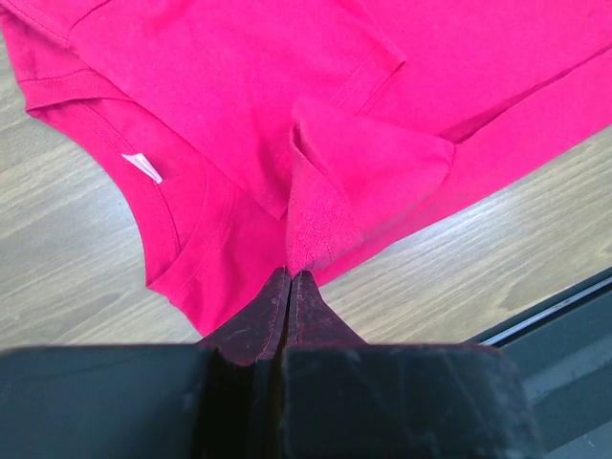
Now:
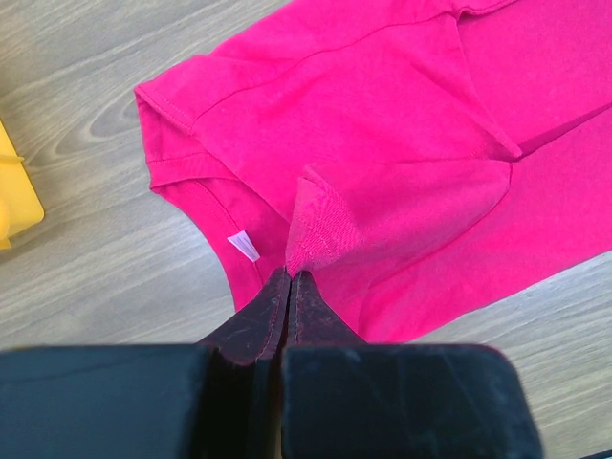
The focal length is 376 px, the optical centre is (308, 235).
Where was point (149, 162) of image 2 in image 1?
[21, 81]
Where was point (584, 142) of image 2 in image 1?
[459, 49]
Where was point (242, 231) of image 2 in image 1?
[139, 154]
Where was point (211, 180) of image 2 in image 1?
[99, 100]
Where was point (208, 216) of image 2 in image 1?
[101, 142]
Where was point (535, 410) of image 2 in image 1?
[435, 301]
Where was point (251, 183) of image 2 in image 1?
[143, 101]
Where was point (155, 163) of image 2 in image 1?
[28, 82]
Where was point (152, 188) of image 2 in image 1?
[29, 111]
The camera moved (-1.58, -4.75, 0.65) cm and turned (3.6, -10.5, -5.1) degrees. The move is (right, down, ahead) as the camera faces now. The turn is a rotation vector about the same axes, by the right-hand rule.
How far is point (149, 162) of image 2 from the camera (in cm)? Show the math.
Match in image 1: (21, 81)
Lens distortion: small
Without the rotation = (21, 81) rotated by (-3.6, 10.5, 5.1) degrees = (134, 104)
Parallax in y = 104 − 162 = -58 px
Pixels from centre = 104 − 235 = -131 px
Depth = (focal length × move down − pixels from centre × move ahead) ÷ parallax = (376 × (-4.75) − (-131) × 0.65) ÷ (-58) = (-1786 − (-85.15)) ÷ (-58) = -1700.85 ÷ (-58) = 29.3 cm
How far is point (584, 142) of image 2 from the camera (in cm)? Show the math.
Match in image 1: (459, 49)
Lens distortion: small
Without the rotation = (459, 49) rotated by (-3.6, 10.5, 5.1) degrees = (557, 79)
Parallax in y = 79 − 142 = -63 px
Pixels from centre = 79 − 235 = -156 px
Depth = (focal length × move down − pixels from centre × move ahead) ÷ parallax = (376 × (-4.75) − (-156) × 0.65) ÷ (-63) = (-1786 − (-101.4)) ÷ (-63) = -1684.6 ÷ (-63) = 26.7 cm
